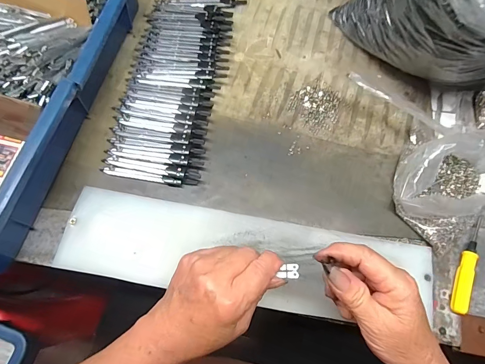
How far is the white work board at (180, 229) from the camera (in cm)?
34.7
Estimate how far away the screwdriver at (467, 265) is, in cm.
35.6
